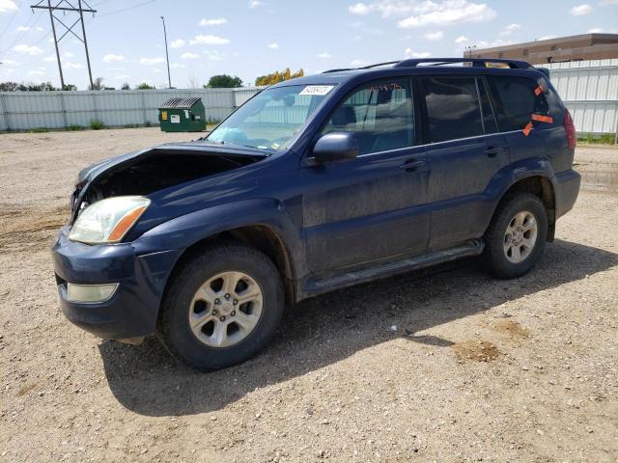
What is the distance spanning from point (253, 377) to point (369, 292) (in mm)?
1627

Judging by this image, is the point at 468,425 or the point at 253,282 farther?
the point at 253,282

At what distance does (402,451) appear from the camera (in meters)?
2.51

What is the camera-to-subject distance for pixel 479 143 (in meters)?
4.33

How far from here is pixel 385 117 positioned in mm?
3904

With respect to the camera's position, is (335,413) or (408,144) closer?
(335,413)

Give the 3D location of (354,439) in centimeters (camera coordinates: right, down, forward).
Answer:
(23, 106, 260)

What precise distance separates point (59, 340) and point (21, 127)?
3204 centimetres

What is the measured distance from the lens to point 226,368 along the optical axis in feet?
10.8

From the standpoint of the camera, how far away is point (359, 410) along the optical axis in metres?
2.84

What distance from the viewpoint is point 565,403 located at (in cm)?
285

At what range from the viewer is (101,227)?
9.76 feet

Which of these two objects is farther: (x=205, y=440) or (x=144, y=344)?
(x=144, y=344)

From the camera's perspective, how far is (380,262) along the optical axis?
392 cm

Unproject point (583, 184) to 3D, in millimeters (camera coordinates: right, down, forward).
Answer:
(5200, -886, 9648)

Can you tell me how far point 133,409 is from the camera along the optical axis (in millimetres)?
2965

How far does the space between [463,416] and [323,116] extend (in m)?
2.12

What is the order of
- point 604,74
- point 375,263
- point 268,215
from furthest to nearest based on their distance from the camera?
point 604,74, point 375,263, point 268,215

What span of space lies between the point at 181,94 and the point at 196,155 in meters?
34.1

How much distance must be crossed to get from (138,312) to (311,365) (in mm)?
1158

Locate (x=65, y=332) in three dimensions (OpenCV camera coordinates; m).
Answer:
(-1.88, 0.78, 3.94)

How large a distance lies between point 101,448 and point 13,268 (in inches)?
138

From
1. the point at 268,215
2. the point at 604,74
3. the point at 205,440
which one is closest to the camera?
the point at 205,440
